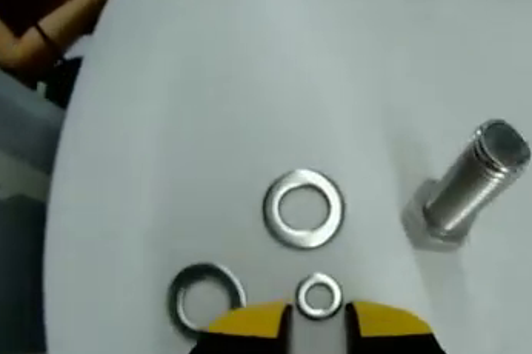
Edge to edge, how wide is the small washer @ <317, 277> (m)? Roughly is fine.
About 0.02 m.
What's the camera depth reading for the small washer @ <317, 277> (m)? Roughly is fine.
About 0.13 m.
